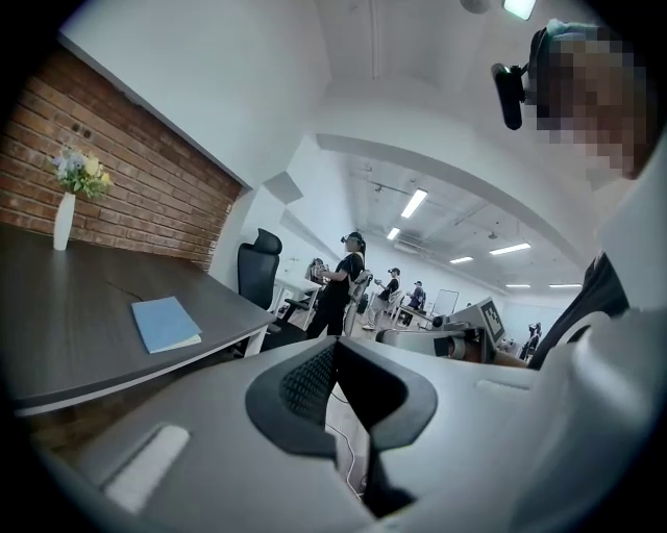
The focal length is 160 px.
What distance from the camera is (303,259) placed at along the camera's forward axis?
2.891 meters

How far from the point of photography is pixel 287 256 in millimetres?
2236

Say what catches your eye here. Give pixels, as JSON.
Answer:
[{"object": "person", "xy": [342, 283]}]

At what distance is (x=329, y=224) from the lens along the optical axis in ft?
10.053

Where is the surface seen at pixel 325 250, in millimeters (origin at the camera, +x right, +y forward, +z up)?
(-235, 3744, 340)

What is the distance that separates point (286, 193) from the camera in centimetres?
128.3

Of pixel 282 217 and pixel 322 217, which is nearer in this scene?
pixel 282 217

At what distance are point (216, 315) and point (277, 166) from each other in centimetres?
110.7

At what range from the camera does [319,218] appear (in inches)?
98.35

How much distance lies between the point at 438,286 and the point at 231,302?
5.509 meters

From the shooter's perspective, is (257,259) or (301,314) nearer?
(257,259)

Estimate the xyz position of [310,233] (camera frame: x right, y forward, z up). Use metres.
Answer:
(-0.413, 2.502, 0.502)

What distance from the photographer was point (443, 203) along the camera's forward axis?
2786 millimetres

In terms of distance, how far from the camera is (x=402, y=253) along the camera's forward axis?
4828 millimetres

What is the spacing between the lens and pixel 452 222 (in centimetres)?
321.8

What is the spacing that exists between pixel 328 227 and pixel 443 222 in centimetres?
285.2

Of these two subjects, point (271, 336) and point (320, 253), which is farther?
point (320, 253)

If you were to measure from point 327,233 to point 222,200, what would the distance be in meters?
2.298
